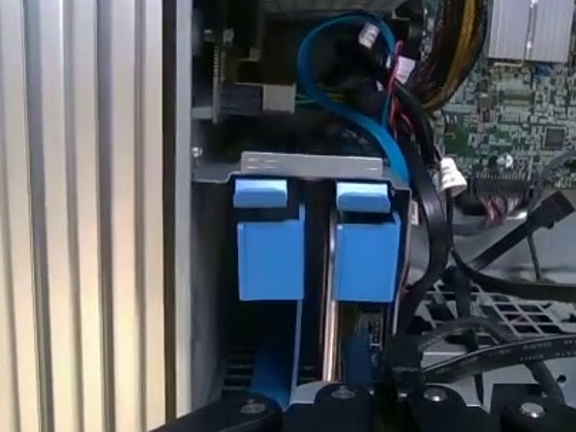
> Give me the direct distance from the surface at (451, 77) to the surface at (408, 107). (Unit: centimetres) Use a full sentence.
The direct distance between the surface at (451, 77) and the surface at (408, 107) works out to 2.8 cm.
> Can you tell how far the surface at (451, 77) is from the camera? (Unit: centimetres) Tell me briefly.
The surface at (451, 77) is at a depth of 23.5 cm.
> the depth at the surface at (374, 235)? (Unit: centimetres) Use a full sentence.
Along the camera's viewing axis, the surface at (374, 235) is 17.8 cm out.
> distance from camera to the surface at (324, 275)? (Unit: centimetres) Use a full sentence.
Relative to the camera, the surface at (324, 275) sits at a depth of 19.0 cm.
> Work out how far the surface at (146, 117) is from the surface at (334, 408). (Unit: centimetres) Use a full sentence.
Measured in 3D, the distance from the surface at (146, 117) to the surface at (334, 408) is 25.4 cm.
